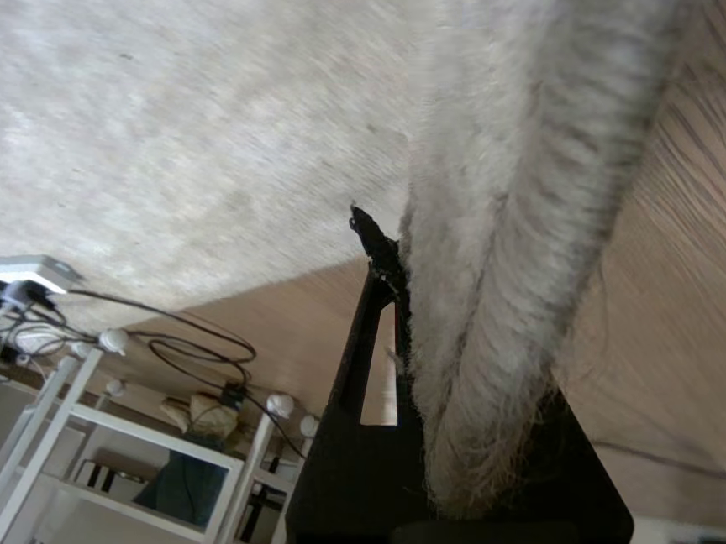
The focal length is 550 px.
Checking: how far is the spot at (17, 111) from the spot at (412, 102)?
[A] 36.8 cm
[B] 18.5 cm
[C] 9.3 cm
[D] 73.0 cm
A
Checking: how far is the spot at (273, 39) from the spot at (32, 154)?
[A] 35.8 cm
[B] 54.5 cm
A
Checking: how far is the spot at (674, 496) from the spot at (149, 195)?
[A] 200.2 cm
[B] 55.1 cm
[C] 381.6 cm
[D] 105.0 cm
D
Out of the spot at (32, 154) and the spot at (412, 102), which is closer in?
[A] the spot at (32, 154)
[B] the spot at (412, 102)
B
